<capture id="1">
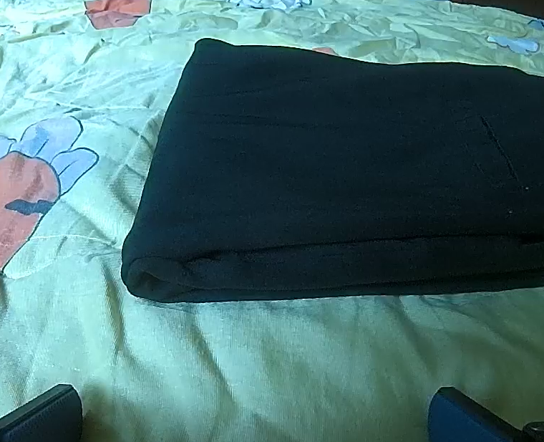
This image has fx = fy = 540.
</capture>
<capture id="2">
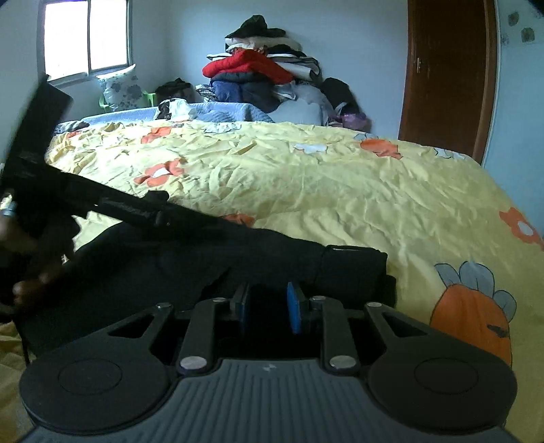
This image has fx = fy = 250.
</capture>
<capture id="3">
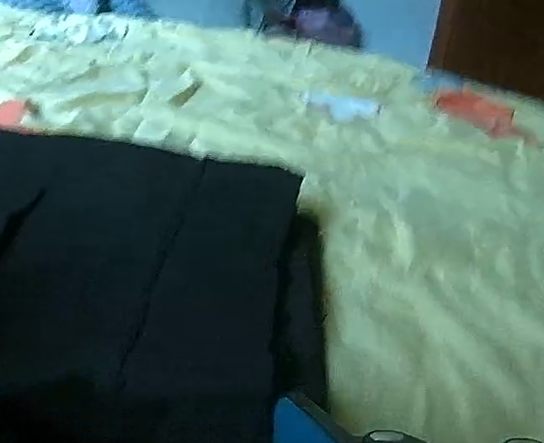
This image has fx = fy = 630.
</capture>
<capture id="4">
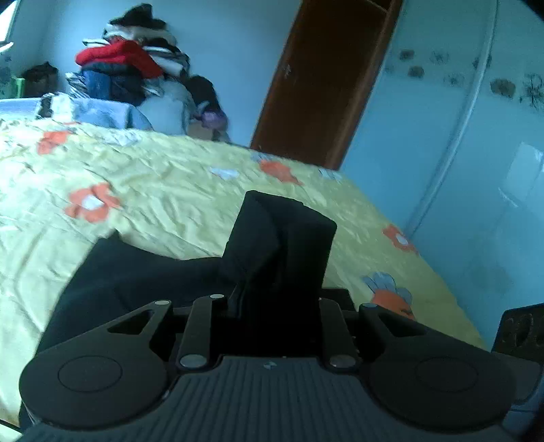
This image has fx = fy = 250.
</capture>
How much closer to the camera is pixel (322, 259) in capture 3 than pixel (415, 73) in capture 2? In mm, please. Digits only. 1334
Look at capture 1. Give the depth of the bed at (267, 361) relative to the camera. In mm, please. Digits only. 156
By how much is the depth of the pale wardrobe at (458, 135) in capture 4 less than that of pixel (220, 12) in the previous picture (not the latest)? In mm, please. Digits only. 1145
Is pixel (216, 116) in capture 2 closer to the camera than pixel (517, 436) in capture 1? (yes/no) No
